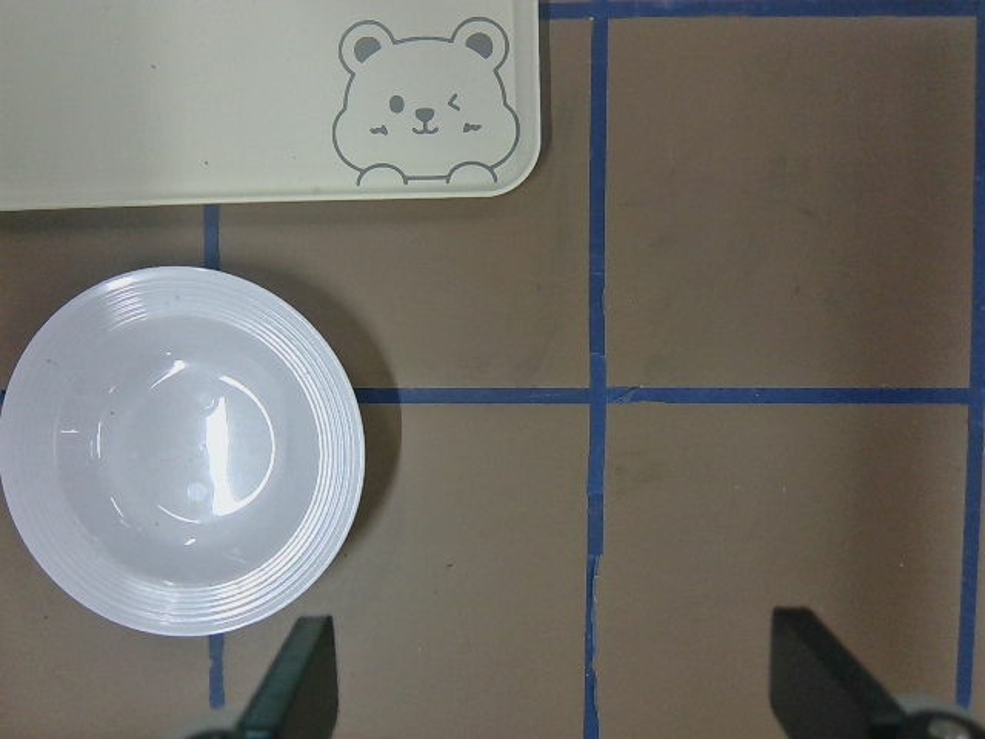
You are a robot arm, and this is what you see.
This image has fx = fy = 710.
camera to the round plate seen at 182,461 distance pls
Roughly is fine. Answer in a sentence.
Relative to the camera, the round plate seen at 182,461 sits at a depth of 449 mm.
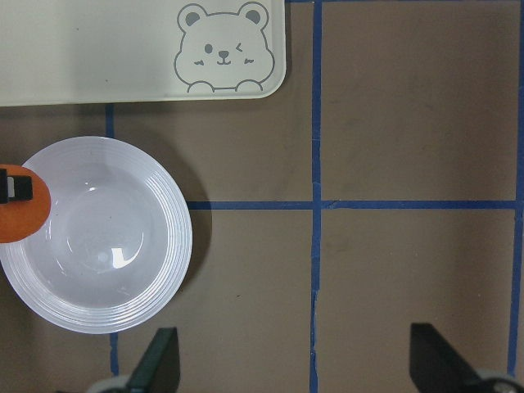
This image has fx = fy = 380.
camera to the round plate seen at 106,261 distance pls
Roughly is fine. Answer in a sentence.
Relative to the camera, the round plate seen at 106,261 sits at a depth of 449 mm.
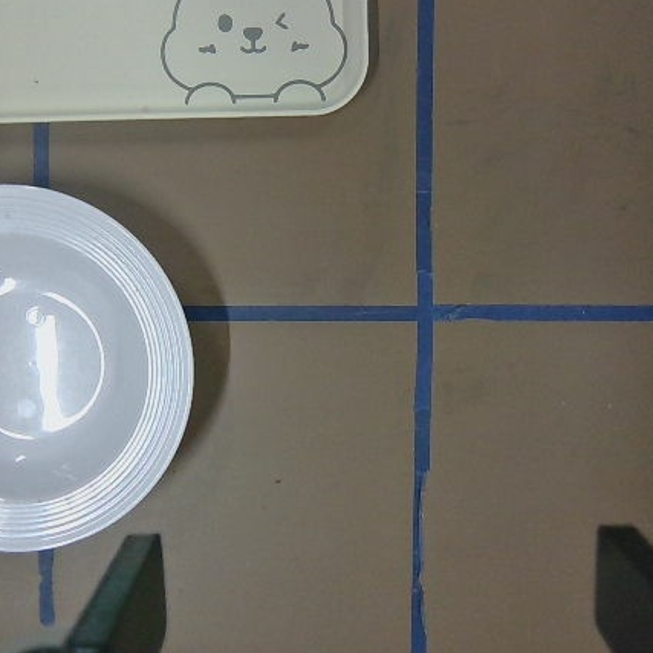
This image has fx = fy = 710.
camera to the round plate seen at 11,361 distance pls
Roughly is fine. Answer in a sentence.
Relative to the camera, the round plate seen at 11,361 sits at a depth of 449 mm.
